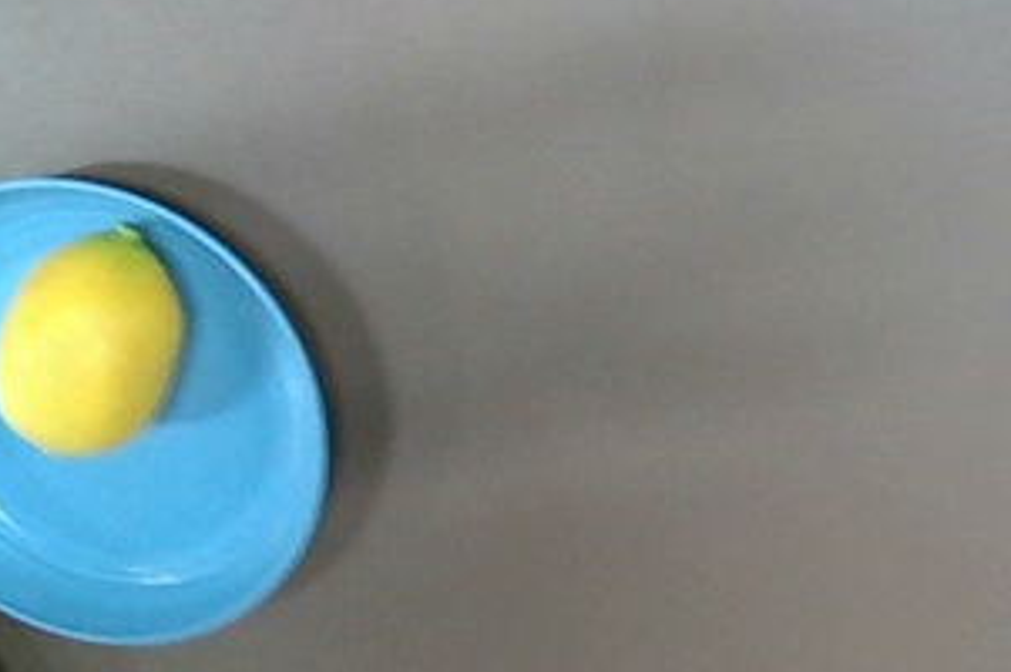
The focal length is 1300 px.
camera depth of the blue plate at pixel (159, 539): 55.1 cm
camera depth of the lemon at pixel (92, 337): 47.2 cm
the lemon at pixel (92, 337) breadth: 8.1 cm
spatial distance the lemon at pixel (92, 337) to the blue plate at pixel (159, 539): 11.8 cm
